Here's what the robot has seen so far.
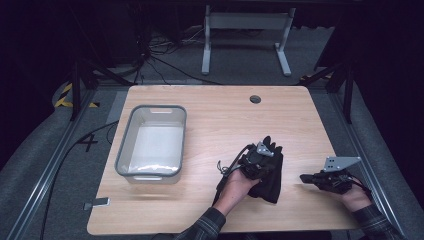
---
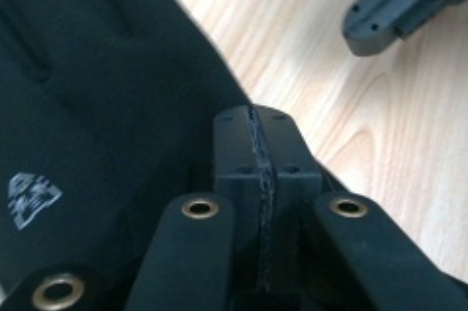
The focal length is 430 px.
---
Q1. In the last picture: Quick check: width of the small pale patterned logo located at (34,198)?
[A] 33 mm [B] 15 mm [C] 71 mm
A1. B

